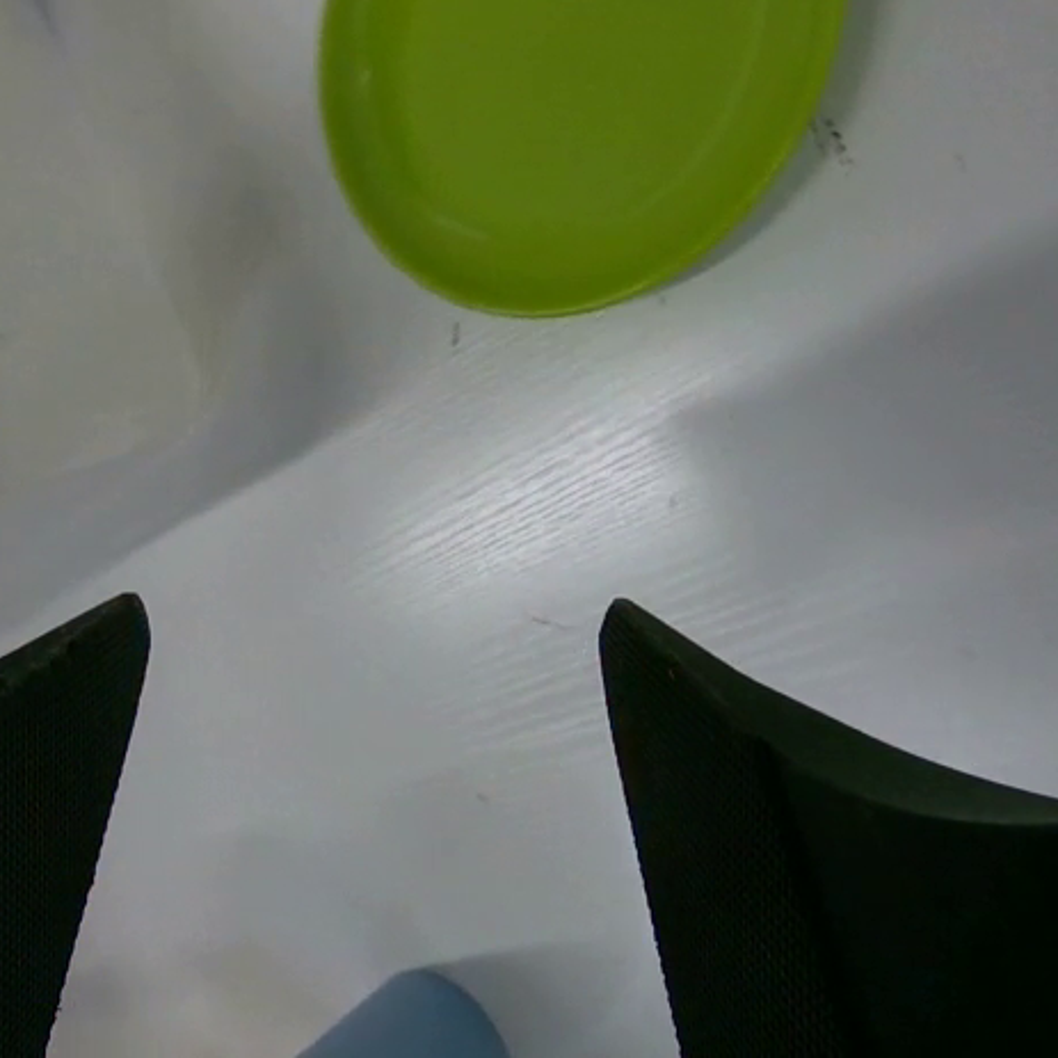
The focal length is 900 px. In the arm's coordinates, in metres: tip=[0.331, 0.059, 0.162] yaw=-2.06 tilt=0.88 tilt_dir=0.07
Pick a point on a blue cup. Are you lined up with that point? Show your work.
Blue cup: at (419, 1013)
Spot straight below the gripper: (649, 504)
Error right in the picture ≈ -0.071 m
Error up in the picture ≈ -0.190 m
Picture right, in the arm's axes = (cos(yaw), sin(yaw)) = (cos(-2.06), sin(-2.06)) = (-0.470, -0.883)
Picture up, in the arm's axes = (-sin(yaw), cos(yaw)) = (0.883, -0.470)
Move = error right × picture right + error up × picture up = -0.071 × (-0.470, -0.883) + (-0.190) × (0.883, -0.470) = (-0.134, 0.152) m
Target = tip + move = (0.331, 0.059) + (-0.134, 0.152) = (0.197, 0.211) m
Distance to move = √((-0.134)² + 0.152²) = 0.203 m
Lined up (within 0.02 m)? 0.203 ≥ 0.02, so no
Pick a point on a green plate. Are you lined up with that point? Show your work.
Green plate: at (551, 131)
Spot straight below the gripper: (649, 504)
Error right in the picture ≈ -0.030 m
Error up in the picture ≈ 0.107 m
Picture right, in the arm's axes = (cos(yaw), sin(yaw)) = (cos(-2.06), sin(-2.06)) = (-0.470, -0.883)
Picture up, in the arm's axes = (-sin(yaw), cos(yaw)) = (0.883, -0.470)
Move = error right × picture right + error up × picture up = -0.030 × (-0.470, -0.883) + 0.107 × (0.883, -0.470) = (0.109, -0.024) m
Target = tip + move = (0.331, 0.059) + (0.109, -0.024) = (0.440, 0.035) m
Distance to move = √(0.109² + (-0.024)²) = 0.112 m
Lined up (within 0.02 m)? 0.112 ≥ 0.02, so no
